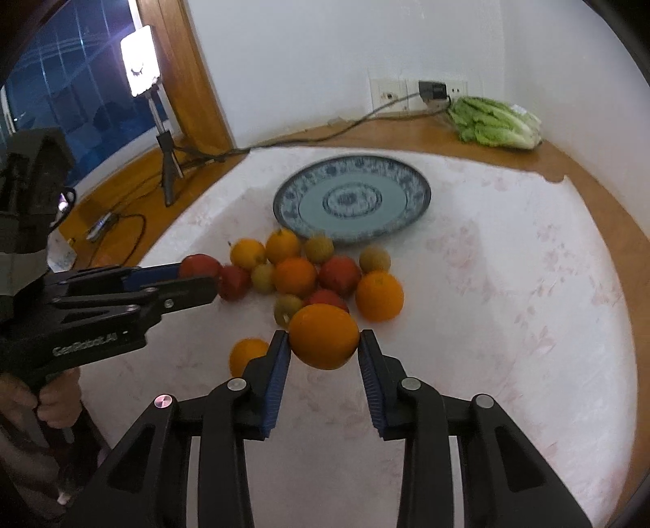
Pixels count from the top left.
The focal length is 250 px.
Of the red fruit and the plate, which one is farther from the camera?
Answer: The plate
Would you mind estimating how wide the orange is?
Answer: Roughly 3.3 cm
So how far is the plate at (414, 191) from the orange at (323, 336)?
Answer: Roughly 21.6 cm
Camera-to-white cloth range?
Answer: Roughly 16.3 cm
What is the depth value of the orange?
Answer: Roughly 10.6 cm
